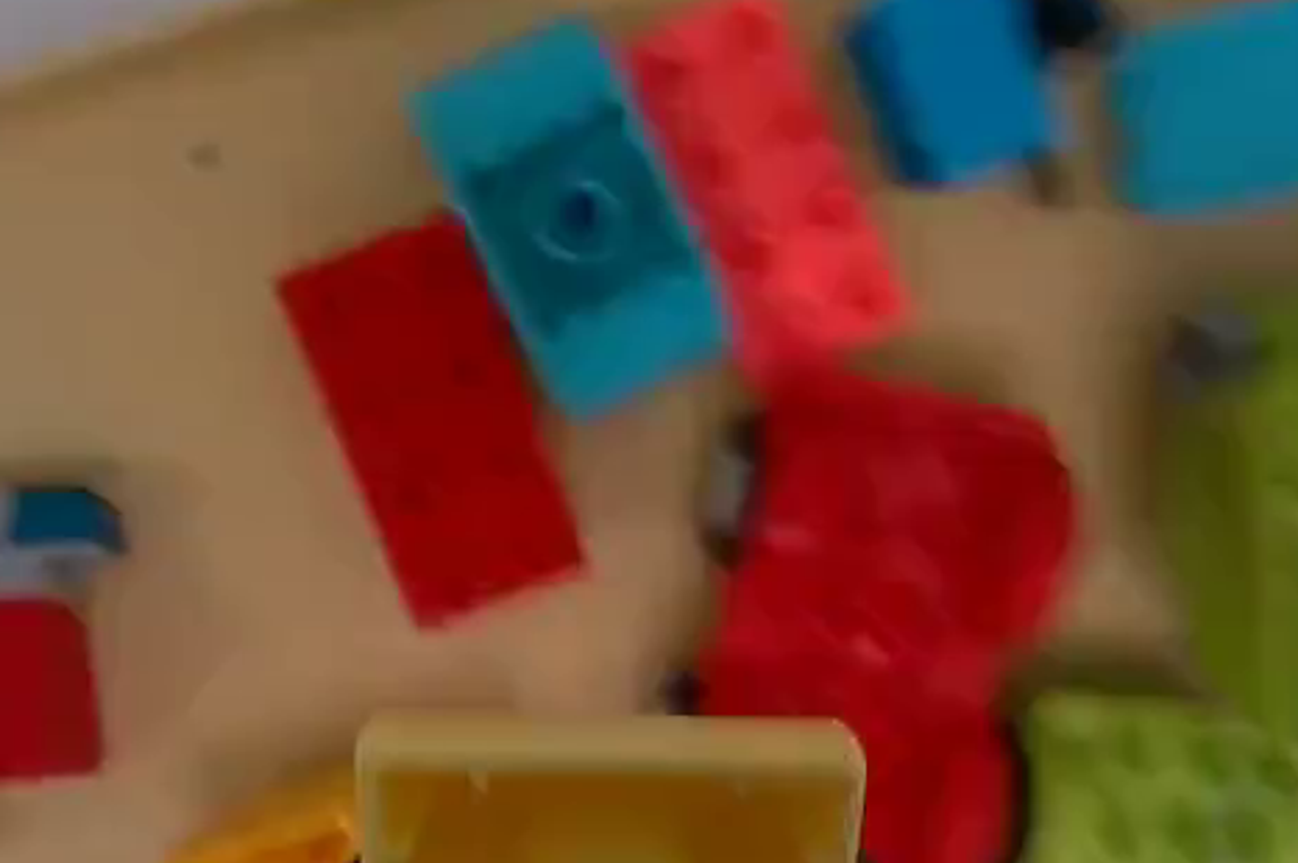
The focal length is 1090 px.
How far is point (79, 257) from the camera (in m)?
0.19
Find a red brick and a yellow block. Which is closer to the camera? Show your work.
Red brick: pixel (433, 416), depth ≈ 18.3 cm
Yellow block: pixel (608, 861), depth ≈ 7.1 cm
Compare the depths: 7.1 < 18.3
Closer: yellow block
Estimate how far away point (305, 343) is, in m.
0.18
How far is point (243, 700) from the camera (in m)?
0.21
